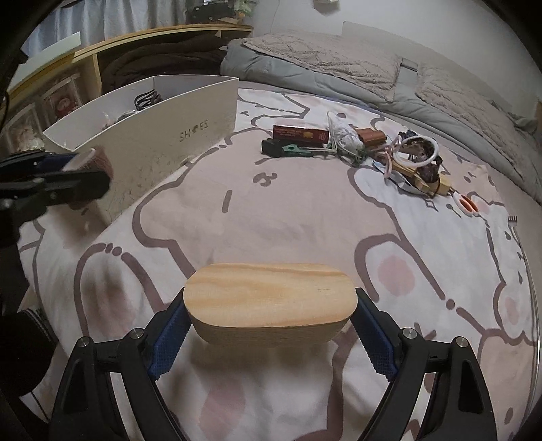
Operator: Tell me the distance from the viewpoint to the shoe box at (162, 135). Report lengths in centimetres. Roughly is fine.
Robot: 22 cm.
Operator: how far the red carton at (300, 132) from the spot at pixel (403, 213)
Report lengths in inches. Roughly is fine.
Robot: 8 in.
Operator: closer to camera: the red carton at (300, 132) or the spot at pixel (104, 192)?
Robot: The spot at pixel (104, 192).
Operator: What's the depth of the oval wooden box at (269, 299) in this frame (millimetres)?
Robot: 89 mm.
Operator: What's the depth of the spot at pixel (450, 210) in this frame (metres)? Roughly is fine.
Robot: 0.25 m.
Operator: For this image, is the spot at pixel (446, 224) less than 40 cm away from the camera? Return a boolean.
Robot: True
